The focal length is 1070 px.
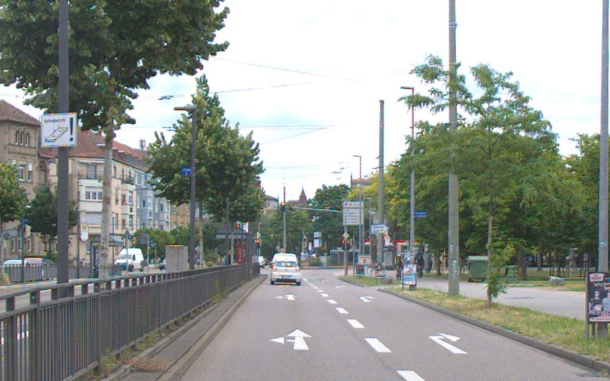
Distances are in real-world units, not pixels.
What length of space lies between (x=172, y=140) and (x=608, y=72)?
699 inches

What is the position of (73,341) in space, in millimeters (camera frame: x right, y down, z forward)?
(-2121, 1324, 9834)

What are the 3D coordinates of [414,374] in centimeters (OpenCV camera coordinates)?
(144, 233, 1401)

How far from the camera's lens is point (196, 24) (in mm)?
14177

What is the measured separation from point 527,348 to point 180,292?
6426 millimetres

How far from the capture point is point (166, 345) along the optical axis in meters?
15.9

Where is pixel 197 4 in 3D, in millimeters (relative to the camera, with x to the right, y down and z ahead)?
(-1373, -2261, 13905)

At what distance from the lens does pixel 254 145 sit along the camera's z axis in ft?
111

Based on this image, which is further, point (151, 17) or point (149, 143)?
point (149, 143)

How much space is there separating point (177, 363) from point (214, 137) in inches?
800

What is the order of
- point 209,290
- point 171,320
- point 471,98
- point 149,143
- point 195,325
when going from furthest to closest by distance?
1. point 149,143
2. point 471,98
3. point 209,290
4. point 195,325
5. point 171,320

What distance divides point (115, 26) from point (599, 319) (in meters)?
10.2

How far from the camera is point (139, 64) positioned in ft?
48.5

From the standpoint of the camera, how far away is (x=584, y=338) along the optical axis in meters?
18.8

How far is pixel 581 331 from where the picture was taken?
66.9ft

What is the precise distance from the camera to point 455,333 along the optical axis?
862 inches

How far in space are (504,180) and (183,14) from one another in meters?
18.3

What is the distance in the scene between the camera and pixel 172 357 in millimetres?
14205

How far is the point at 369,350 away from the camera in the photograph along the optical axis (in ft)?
57.6

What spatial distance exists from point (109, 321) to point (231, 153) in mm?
21972

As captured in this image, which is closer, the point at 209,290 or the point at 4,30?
the point at 4,30

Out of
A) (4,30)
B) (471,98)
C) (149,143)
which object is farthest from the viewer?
(149,143)

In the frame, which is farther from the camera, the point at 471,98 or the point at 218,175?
the point at 218,175
